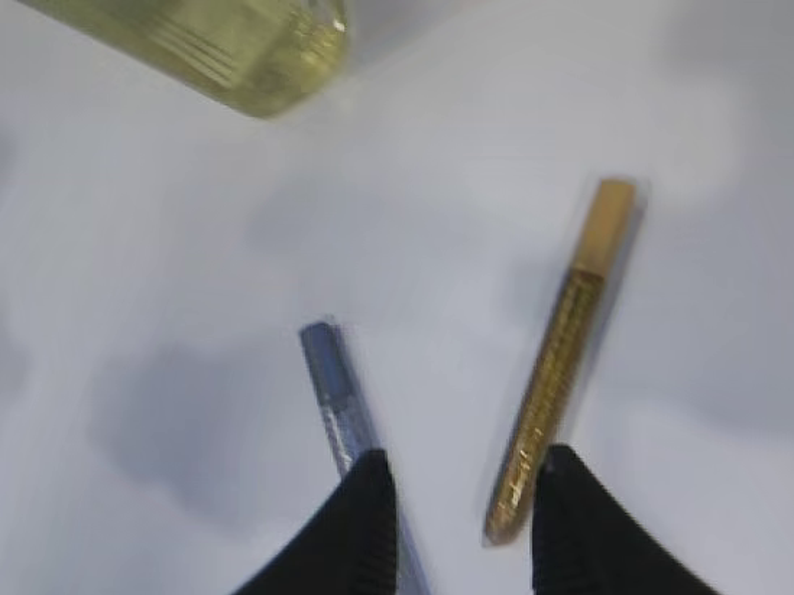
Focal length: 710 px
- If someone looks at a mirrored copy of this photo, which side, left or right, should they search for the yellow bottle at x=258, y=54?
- Right
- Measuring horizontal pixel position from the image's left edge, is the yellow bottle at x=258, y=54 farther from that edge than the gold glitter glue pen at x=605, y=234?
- No
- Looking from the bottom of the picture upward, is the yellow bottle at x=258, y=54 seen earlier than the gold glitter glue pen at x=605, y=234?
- No
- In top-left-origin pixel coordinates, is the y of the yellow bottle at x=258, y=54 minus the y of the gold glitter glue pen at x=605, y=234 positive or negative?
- Negative
